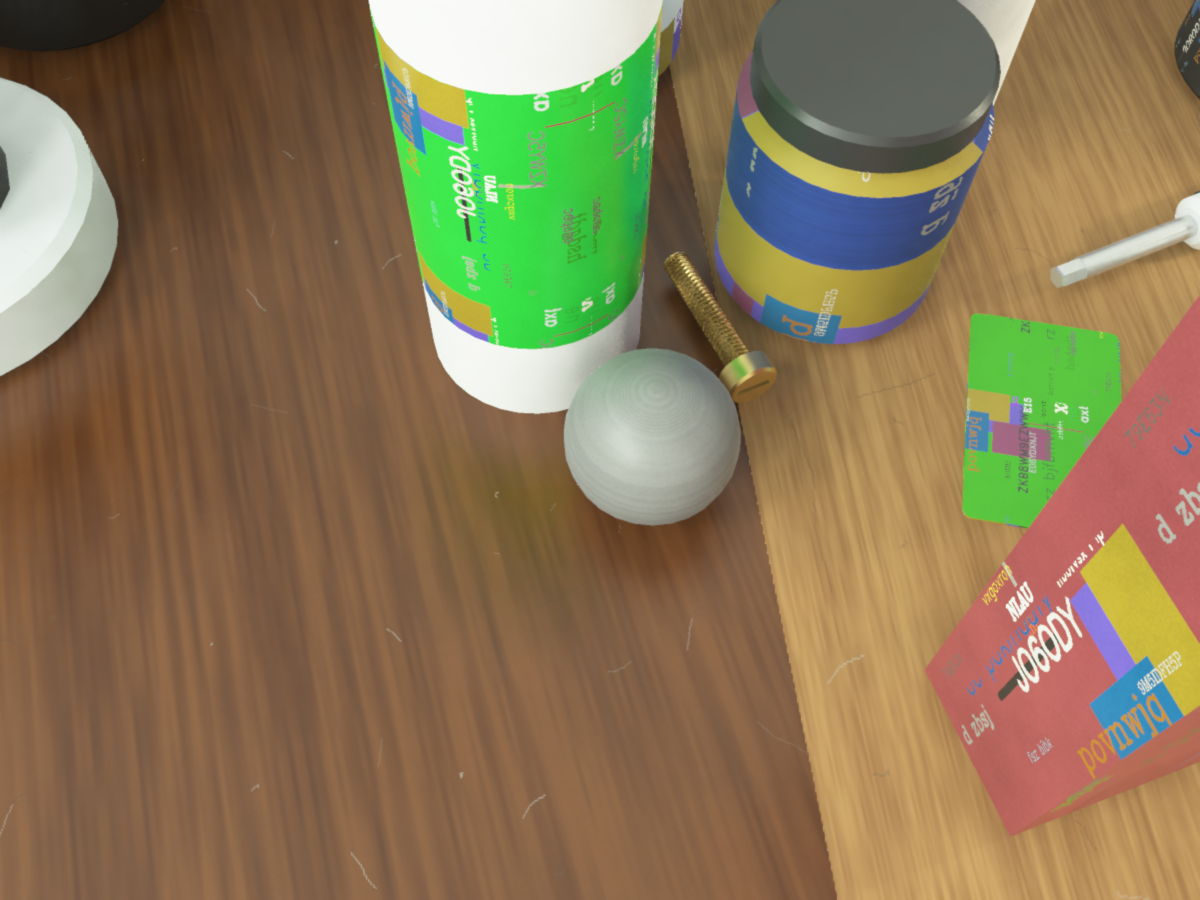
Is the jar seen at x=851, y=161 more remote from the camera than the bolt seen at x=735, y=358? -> no
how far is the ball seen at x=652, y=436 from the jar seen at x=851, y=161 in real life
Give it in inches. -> 4.0 in
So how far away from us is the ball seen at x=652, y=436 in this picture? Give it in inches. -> 14.1 in
